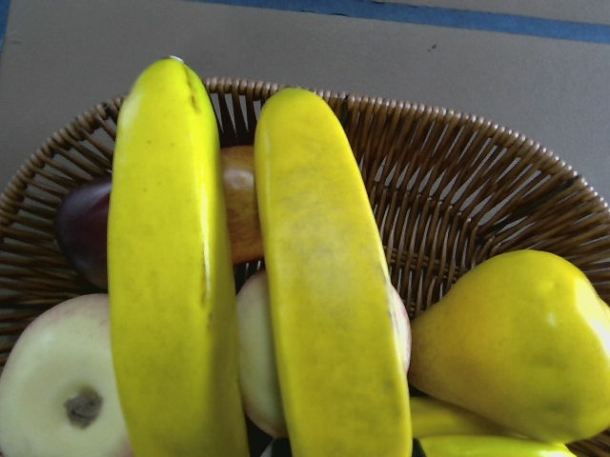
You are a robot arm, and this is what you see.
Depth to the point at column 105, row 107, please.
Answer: approx. 198 mm
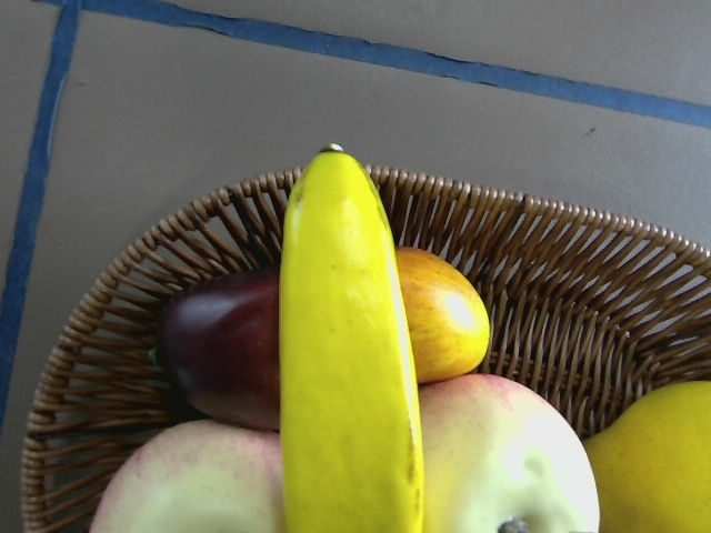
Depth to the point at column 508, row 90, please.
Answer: approx. 239 mm
